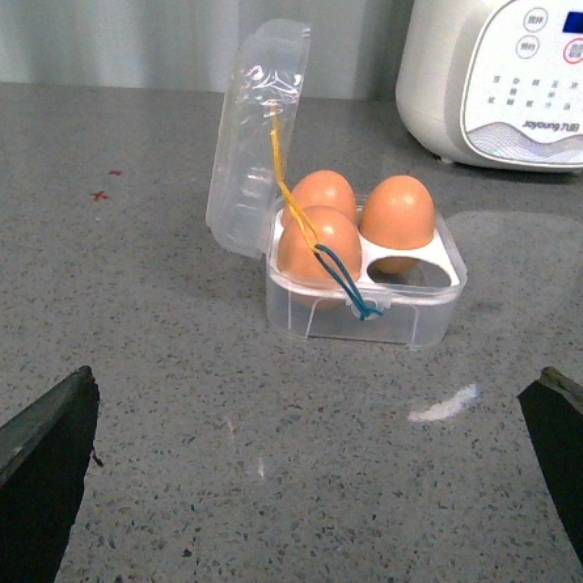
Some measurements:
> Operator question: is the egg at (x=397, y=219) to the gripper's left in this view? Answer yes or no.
no
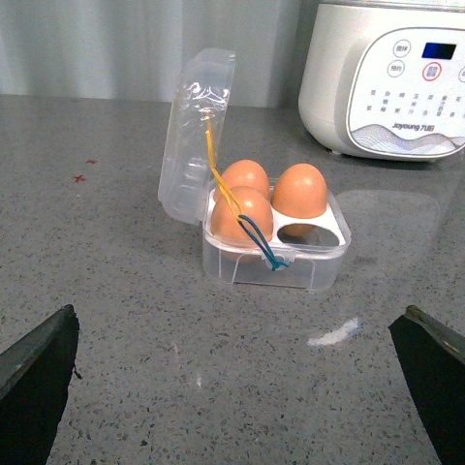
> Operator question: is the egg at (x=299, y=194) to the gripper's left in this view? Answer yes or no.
no
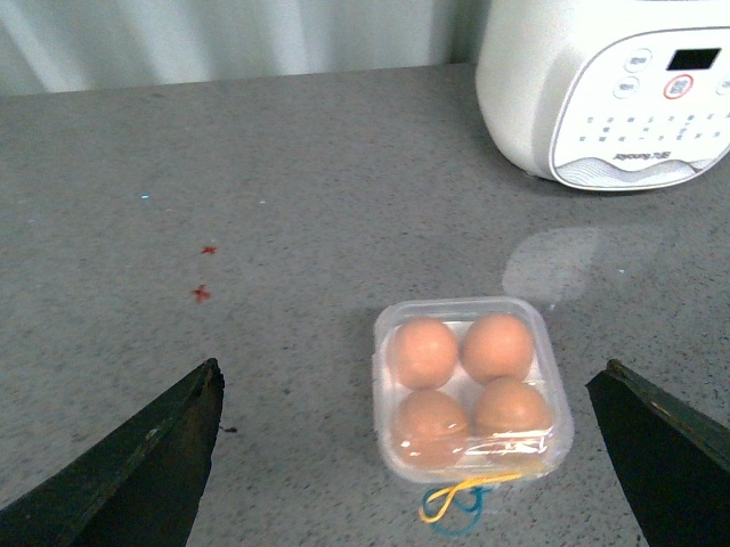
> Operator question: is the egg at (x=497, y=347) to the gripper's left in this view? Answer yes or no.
no
